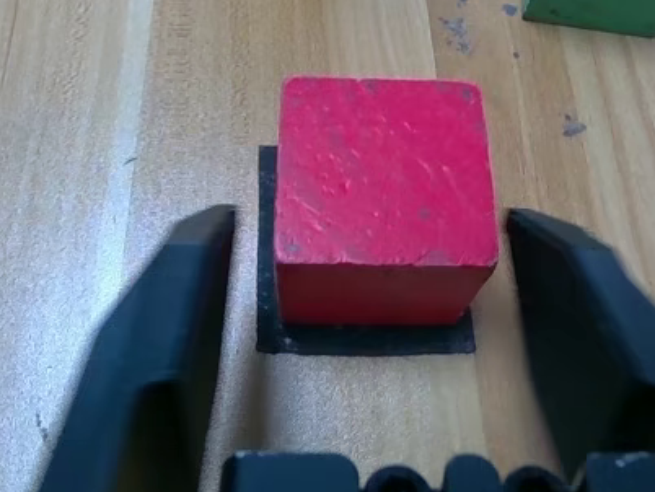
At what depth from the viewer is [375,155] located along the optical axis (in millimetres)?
125

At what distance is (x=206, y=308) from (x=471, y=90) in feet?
0.236

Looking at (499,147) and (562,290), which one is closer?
(562,290)

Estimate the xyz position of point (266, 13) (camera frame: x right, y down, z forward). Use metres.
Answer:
(-0.018, -0.069, 0.185)

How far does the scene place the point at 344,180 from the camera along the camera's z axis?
122 mm

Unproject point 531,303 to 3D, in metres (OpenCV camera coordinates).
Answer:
(0.039, 0.011, 0.125)

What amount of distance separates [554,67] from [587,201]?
44 mm

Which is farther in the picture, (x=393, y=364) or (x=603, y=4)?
(x=603, y=4)

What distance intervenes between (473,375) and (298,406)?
40 mm

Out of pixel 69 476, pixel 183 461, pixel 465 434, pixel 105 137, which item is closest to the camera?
pixel 69 476

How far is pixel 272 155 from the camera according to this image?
168mm

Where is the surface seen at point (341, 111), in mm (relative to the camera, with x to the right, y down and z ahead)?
(3, -27, 128)

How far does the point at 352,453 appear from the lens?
140mm

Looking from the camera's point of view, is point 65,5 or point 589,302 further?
point 65,5

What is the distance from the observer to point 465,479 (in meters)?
0.066

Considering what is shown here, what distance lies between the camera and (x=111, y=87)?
0.173 meters

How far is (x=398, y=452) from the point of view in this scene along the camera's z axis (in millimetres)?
141

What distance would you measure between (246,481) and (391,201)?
6.7 centimetres

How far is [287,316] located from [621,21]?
13.3cm

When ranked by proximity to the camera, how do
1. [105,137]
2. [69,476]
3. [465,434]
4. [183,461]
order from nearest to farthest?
1. [69,476]
2. [183,461]
3. [465,434]
4. [105,137]

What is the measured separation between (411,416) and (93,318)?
7.5cm

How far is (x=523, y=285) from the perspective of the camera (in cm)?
12.9

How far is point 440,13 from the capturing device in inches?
7.50
